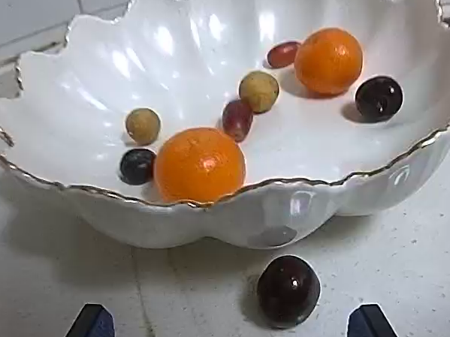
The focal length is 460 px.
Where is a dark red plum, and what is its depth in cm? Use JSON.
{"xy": [286, 290], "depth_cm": 17.5}
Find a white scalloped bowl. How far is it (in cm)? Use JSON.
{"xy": [424, 164], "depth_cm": 16.5}
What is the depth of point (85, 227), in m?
0.254
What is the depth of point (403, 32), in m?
0.291
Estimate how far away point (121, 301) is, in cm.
20.9
